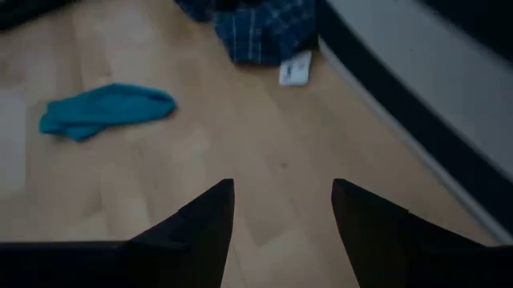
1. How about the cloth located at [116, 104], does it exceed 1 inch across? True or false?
true
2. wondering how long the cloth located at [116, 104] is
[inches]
Looks like 6.6 inches.
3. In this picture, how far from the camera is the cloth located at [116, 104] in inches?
It's about 12.8 inches away.
